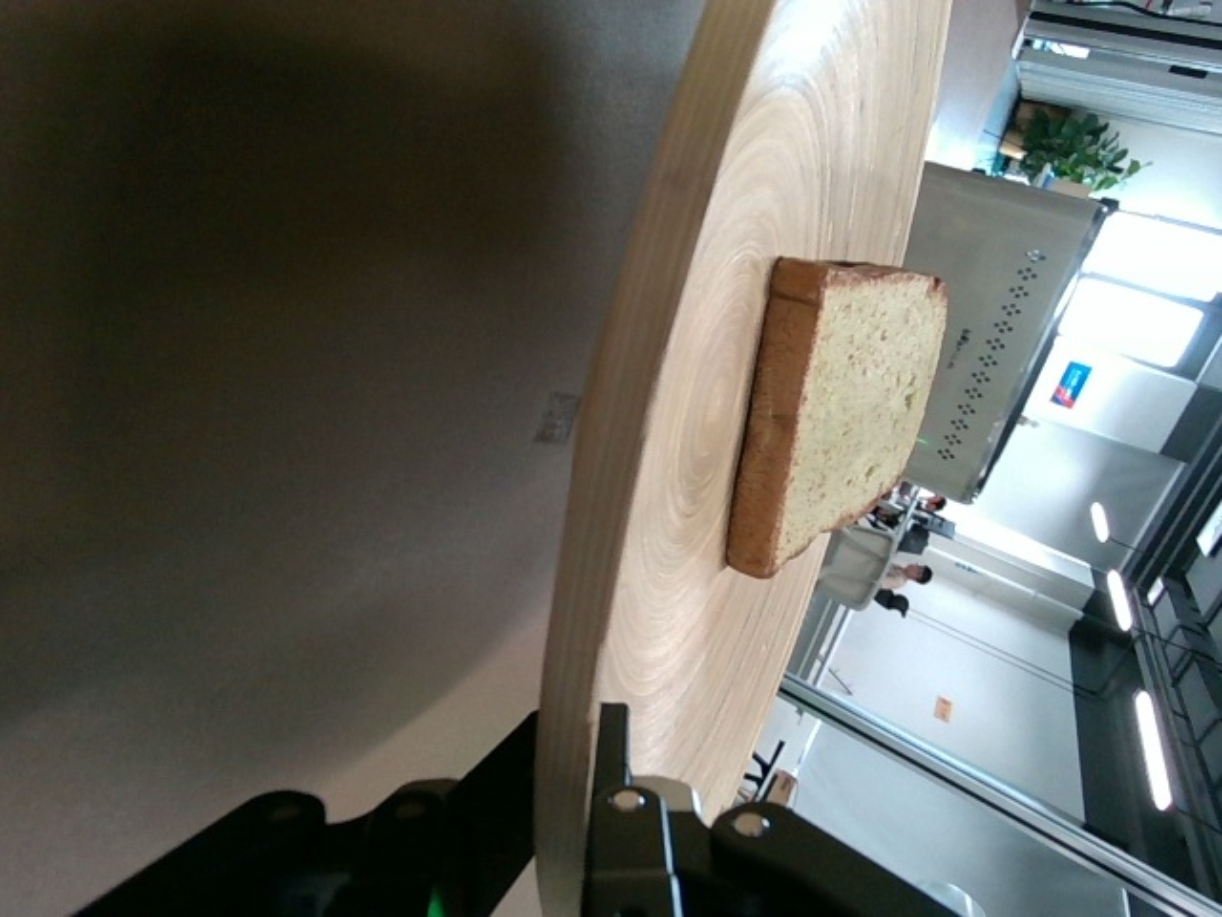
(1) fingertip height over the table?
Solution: 102 mm
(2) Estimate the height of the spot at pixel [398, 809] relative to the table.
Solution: 96 mm
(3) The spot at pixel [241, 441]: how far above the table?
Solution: 0 mm
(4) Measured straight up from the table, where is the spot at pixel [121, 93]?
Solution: 0 mm
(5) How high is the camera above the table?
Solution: 148 mm
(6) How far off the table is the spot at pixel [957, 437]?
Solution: 150 mm
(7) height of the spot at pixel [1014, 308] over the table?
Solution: 150 mm
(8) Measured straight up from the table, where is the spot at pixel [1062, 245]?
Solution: 162 mm
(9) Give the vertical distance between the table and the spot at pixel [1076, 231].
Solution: 167 mm
